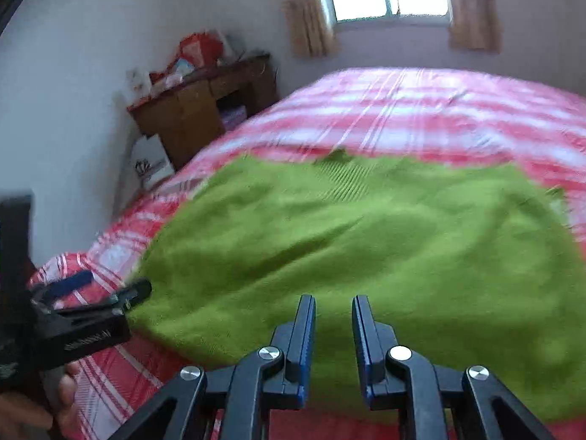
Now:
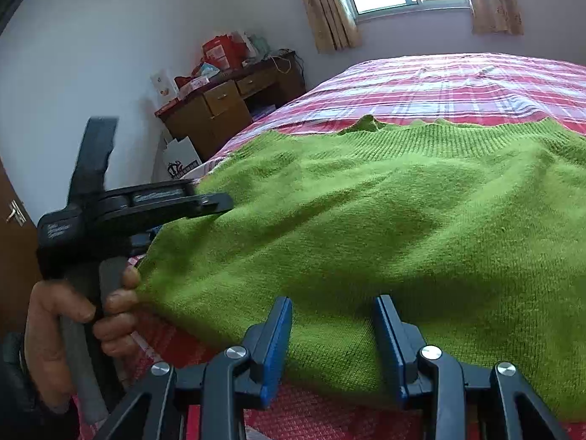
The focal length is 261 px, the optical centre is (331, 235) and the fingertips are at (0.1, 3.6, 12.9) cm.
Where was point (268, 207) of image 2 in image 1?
[246, 244]
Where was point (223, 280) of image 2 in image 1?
[213, 315]
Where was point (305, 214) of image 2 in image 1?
[281, 259]
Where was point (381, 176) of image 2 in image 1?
[351, 221]
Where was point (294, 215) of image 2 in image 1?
[270, 259]
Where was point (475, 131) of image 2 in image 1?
[440, 175]
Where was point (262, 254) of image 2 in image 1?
[246, 293]
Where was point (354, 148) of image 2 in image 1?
[326, 184]
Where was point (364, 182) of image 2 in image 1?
[335, 227]
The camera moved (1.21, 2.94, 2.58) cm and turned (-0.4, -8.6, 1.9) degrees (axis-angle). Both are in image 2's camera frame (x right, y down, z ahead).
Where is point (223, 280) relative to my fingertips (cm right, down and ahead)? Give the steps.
In image 1: (213, 315)
Lens distortion: too large to triangulate
Depth ≈ 15.5 cm
Right of the camera ≈ -6.9 cm
Down from the camera ≈ 2.9 cm
From the fingertips = (right, down, depth) - fingertips = (-6.9, 2.9, 15.5) - (0.1, 3.6, 12.9) = (-7.0, -0.7, 2.6) cm
Is that point where the fingertips would close? no
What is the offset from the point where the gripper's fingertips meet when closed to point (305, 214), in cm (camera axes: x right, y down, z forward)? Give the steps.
In image 1: (281, 259)
Lens distortion: small
Corrected for the turn = (281, 259) rotated by (0.4, 8.6, -1.9) degrees = (322, 258)
Shift in y = 258 - 214 = 44 px
Pixels from centre = 258 - 235 = 23 px
Depth = (focal length * move down - pixels from centre * move ahead) / shift = (261 * 2.94 - 23 * 2.58) / 44 = (767.34 - 59.34) / 44 = 708 / 44 = 16.1 cm
Right of the camera = (x - centre x) * depth / focal length = (305 - 331) * 16.1 / 261 = -1.6 cm
Down from the camera = (y - centre y) * depth / focal length = (214 - 235) * 16.1 / 261 = -1.3 cm
From the fingertips = (right, down, depth) - fingertips = (-1.6, -1.3, 16.1) - (0.1, 3.6, 12.9) = (-1.7, -4.9, 3.2) cm
Is that point where the fingertips would close? no
